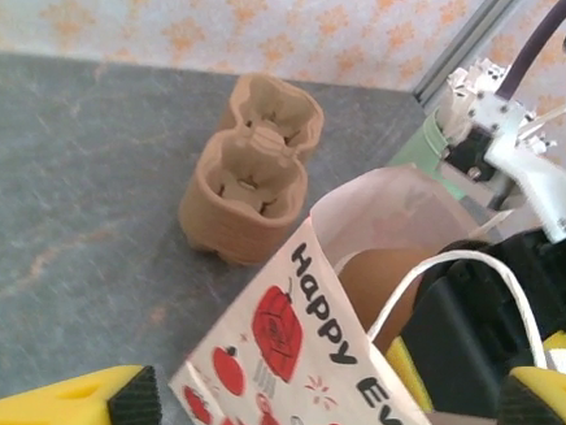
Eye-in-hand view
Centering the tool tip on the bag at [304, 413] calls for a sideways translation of 13 millimeters left.
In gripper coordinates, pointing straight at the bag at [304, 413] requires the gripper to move down.
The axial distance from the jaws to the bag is 131 millimeters.
